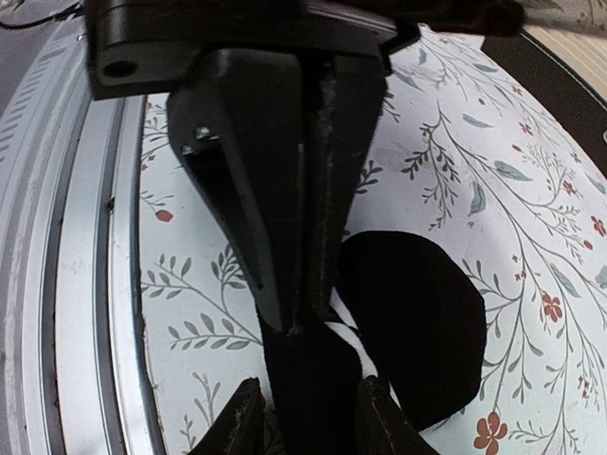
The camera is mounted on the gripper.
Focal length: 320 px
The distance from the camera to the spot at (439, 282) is 0.126 m.
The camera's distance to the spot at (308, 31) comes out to 0.066 m.
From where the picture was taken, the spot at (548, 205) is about 0.165 m away.
